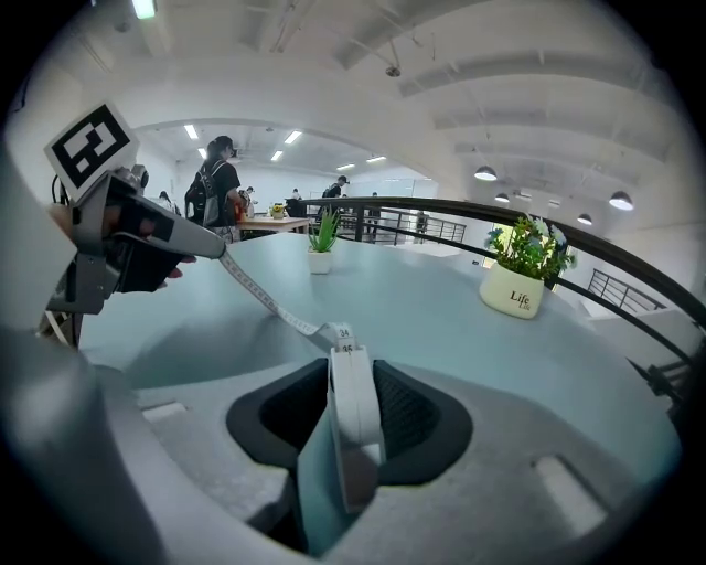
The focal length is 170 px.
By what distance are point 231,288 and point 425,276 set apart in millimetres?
402

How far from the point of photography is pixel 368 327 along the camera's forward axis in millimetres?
202

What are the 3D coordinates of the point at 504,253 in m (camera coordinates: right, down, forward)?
(0.300, -0.049, 0.253)

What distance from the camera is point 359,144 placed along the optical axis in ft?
8.229

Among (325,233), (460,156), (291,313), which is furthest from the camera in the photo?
(460,156)

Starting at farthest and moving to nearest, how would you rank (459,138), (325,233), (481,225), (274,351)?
(481,225), (459,138), (325,233), (274,351)

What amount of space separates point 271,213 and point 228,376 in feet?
6.968

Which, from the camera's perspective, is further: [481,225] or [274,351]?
[481,225]

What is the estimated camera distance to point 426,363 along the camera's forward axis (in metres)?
0.152

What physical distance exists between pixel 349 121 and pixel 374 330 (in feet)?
11.088

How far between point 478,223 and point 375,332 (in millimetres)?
6622

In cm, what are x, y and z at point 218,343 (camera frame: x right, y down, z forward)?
(-14.1, 7.1, 14.9)

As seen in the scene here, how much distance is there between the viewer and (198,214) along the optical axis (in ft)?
3.570

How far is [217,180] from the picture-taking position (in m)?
1.054

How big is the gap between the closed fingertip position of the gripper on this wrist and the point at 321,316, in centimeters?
11.3

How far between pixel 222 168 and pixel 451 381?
177.9 cm

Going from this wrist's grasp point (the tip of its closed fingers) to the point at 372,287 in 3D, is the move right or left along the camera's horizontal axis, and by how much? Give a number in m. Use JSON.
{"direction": "right", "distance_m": 0.050}

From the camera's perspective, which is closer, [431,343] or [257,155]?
[431,343]

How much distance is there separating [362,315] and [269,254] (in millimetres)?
352

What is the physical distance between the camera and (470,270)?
0.451m

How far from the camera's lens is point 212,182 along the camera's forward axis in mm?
1029

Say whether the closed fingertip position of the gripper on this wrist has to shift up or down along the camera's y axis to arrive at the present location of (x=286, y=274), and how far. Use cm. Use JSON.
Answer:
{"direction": "up", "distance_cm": 6.2}

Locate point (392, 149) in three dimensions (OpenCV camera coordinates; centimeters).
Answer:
(88.3, -263.0, 286.9)

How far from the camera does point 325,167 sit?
470.6 cm

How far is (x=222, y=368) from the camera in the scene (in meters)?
0.124

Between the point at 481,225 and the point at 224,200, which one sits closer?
the point at 224,200

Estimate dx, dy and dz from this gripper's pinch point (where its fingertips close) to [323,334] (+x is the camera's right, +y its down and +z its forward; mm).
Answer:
(-21, 10, 74)
